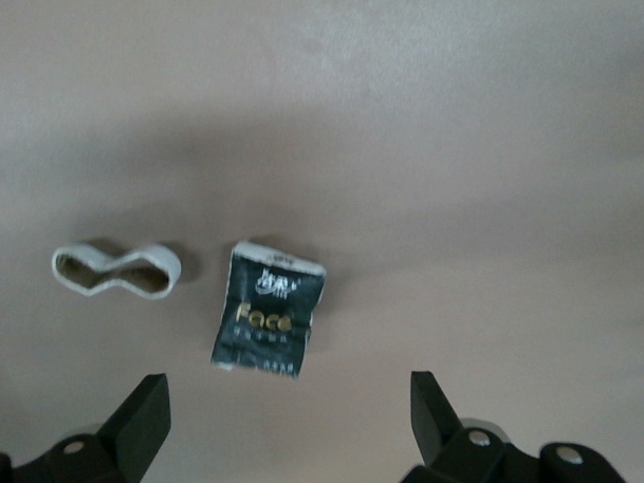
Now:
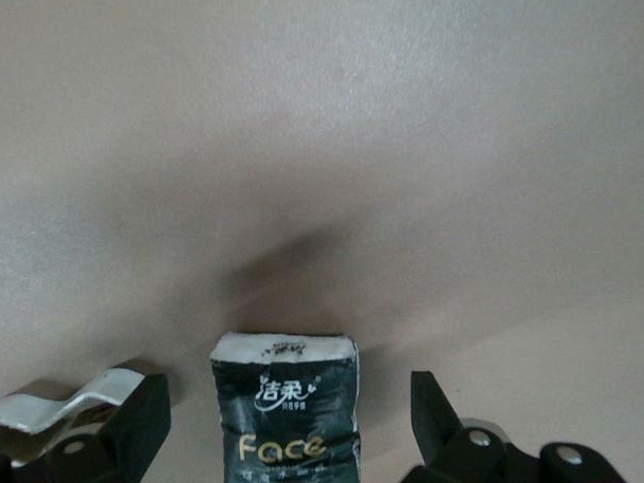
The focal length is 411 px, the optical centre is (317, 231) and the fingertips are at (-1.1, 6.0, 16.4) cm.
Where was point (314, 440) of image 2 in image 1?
[285, 320]
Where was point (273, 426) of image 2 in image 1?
[263, 304]
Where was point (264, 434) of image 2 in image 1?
[256, 307]
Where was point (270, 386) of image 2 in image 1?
[268, 277]
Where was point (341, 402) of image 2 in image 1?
[308, 301]
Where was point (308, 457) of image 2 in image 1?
[278, 330]
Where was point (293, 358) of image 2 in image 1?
[286, 266]
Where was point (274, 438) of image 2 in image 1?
[262, 310]
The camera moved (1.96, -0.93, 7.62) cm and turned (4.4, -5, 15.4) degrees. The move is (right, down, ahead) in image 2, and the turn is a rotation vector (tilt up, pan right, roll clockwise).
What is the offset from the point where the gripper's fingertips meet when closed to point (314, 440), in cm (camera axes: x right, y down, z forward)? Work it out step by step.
In image 1: (285, 320)
Lens distortion: small
Without the rotation = (285, 320) rotated by (-4.4, 5, -15.4) degrees = (350, 354)
Parallax in y = 354 − 440 = -86 px
Pixels from centre = 354 − 231 = 123 px
Depth = (focal length × move down − pixels from centre × move ahead) ÷ parallax = (411 × (-0.93) − 123 × 7.62) ÷ (-86) = (-382.23 − 937.26) ÷ (-86) = -1319.49 ÷ (-86) = 15.3 cm
Right of the camera = (x − centre x) × depth ÷ focal length = (314 − 317) × 15.3 ÷ 411 = -0.1 cm
Down from the camera = (y − centre y) × depth ÷ focal length = (440 − 231) × 15.3 ÷ 411 = 7.8 cm
From the fingertips = (right, down, depth) − fingertips = (-0.1, 7.8, 15.3) − (-1.1, 6.0, 16.4) = (1.0, 1.8, -1.1) cm
Between the fingers? maybe
